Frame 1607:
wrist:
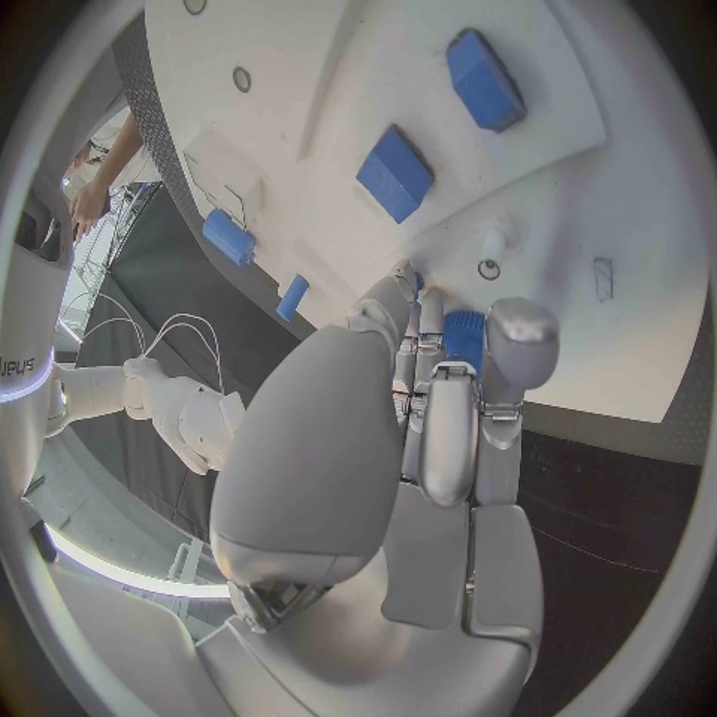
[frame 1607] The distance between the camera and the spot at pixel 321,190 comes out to ten centimetres.
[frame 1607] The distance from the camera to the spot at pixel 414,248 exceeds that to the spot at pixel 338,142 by three centimetres.
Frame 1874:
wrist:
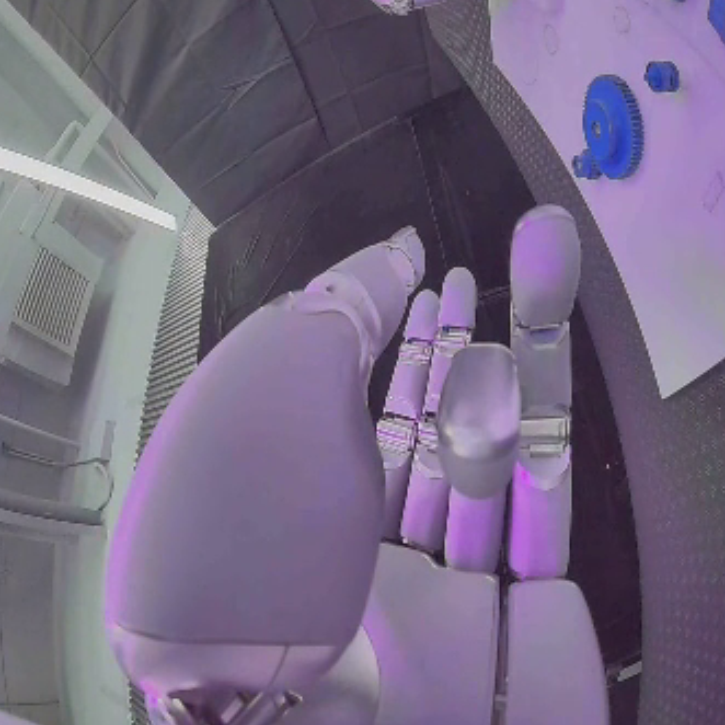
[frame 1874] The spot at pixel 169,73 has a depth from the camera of eighty centimetres.
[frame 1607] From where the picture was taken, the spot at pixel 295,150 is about eight centimetres away.
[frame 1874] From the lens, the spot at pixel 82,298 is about one hundred thirty-three centimetres away.
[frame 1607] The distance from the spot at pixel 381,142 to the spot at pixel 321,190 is six centimetres.
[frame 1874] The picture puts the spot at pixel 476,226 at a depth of eighty centimetres.
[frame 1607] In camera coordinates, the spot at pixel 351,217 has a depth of ten centimetres.
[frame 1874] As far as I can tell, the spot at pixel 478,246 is seventy-eight centimetres from the camera.
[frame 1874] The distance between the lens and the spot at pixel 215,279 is one hundred twenty-one centimetres.
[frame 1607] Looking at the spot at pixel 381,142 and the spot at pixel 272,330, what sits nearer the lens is the spot at pixel 381,142.
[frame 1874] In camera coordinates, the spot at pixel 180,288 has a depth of one hundred thirty-two centimetres.
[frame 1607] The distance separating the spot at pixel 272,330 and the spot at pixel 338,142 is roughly one hundred twenty-nine centimetres.
